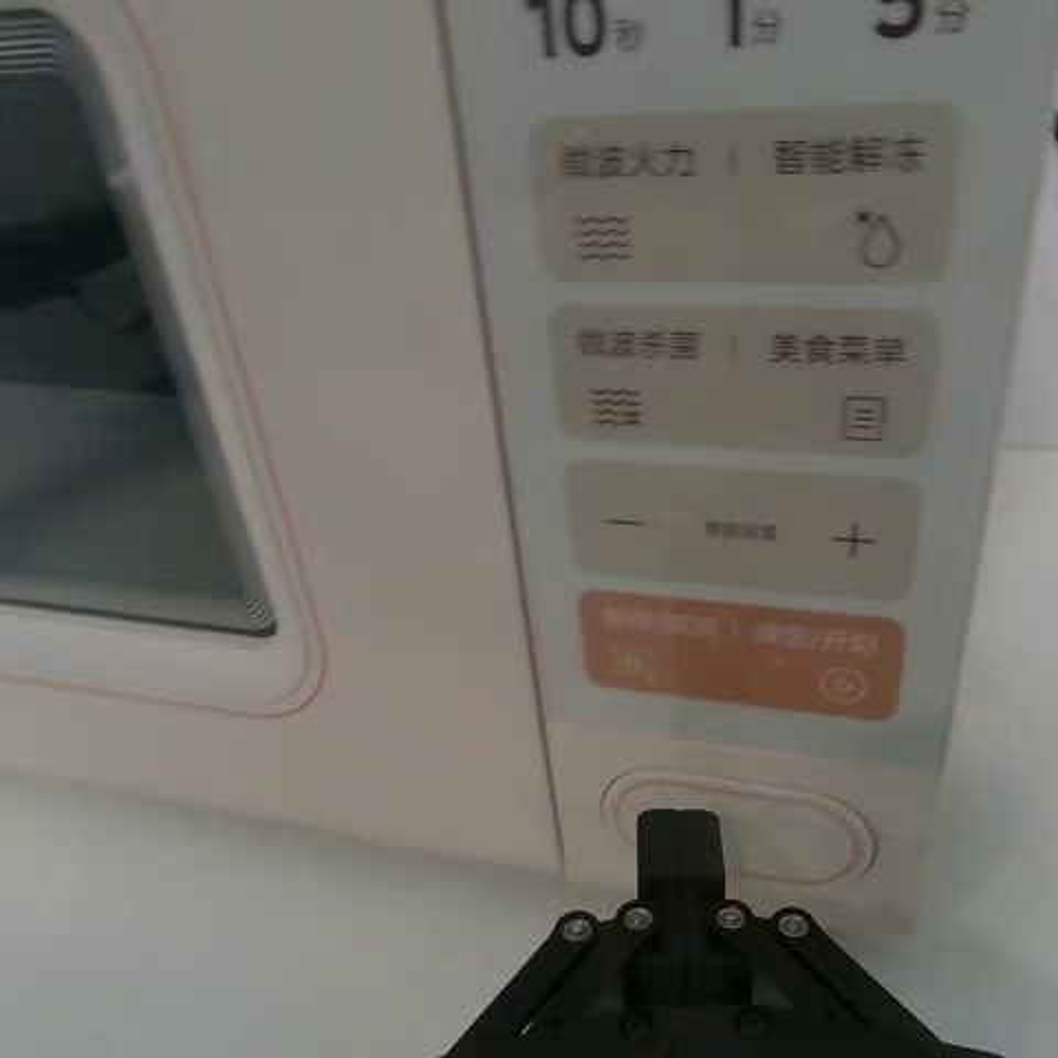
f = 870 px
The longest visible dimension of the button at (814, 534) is 59 millimetres.
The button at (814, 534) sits 145 millimetres from the camera.
